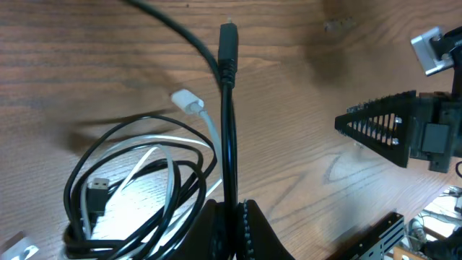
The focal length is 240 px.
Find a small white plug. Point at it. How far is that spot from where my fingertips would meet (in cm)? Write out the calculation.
Where the fingertips would meet: at (230, 213), depth: about 9.5 cm
Small white plug: at (185, 100), depth: about 27.3 cm
Forward = object depth - fingertip depth = 27.3 - 9.5 = 17.8 cm
Right of the fingertips: about -5.4 cm
Down from the fingertips: about -6.9 cm
Straight-line distance = sqrt(forward^2 + right^2 + down^2) = sqrt(17.8^2 + (-5.4)^2 + (-6.9)^2) = 19.8 cm
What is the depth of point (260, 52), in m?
0.316
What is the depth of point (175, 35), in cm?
25.9
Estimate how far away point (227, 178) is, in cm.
8.8
